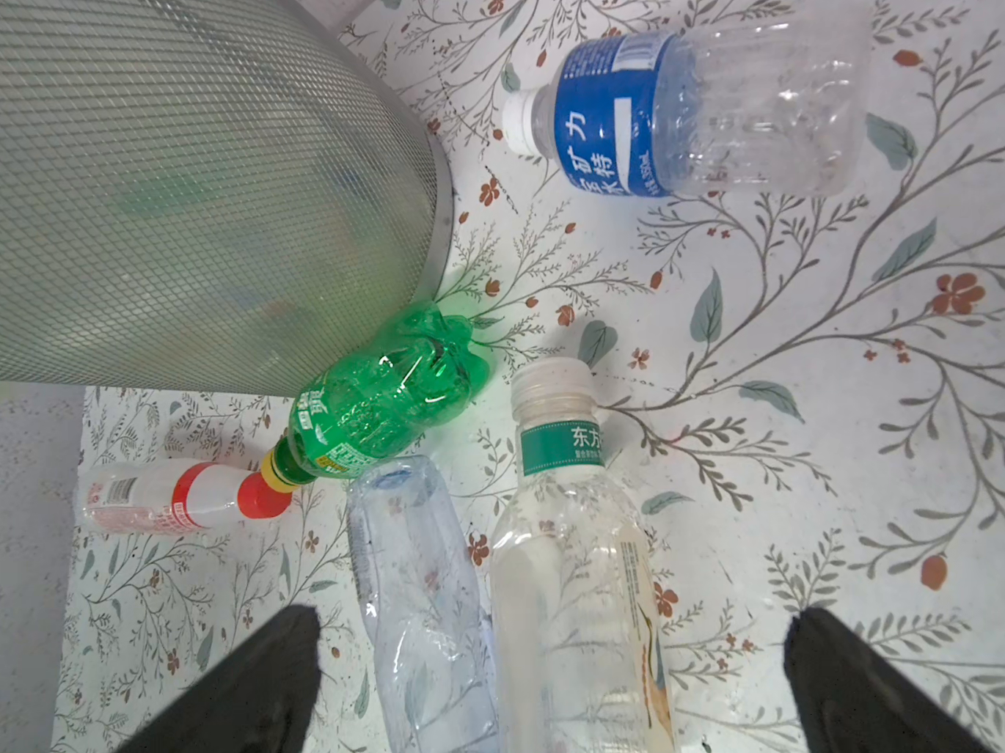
Query: Sweeping your eyes across this photo in one direction, from which side, right or left, should you start so that the white-capped bottle seen at 696,112 is seen before the green bottle seen at 408,380?
Result: right
Query: If you scanned the image starting at its right edge, which would you reach last, the white-capped bottle seen at 696,112 or the red cap seen at 261,500?
Result: the red cap
Query: Should the photographer's focus distance for the white-capped bottle seen at 696,112 be set nearer or farther compared with that for the red cap seen at 261,500?
Result: nearer
Query: If the rule is 'grab the white-capped bottle seen at 696,112 unless it is farther from the camera than the red cap seen at 261,500', should the white-capped bottle seen at 696,112 be grabbed?
Result: yes
Query: If this photo were flipped top-to-bottom, on which side would the red cap seen at 261,500 appear, left or right?
Result: left
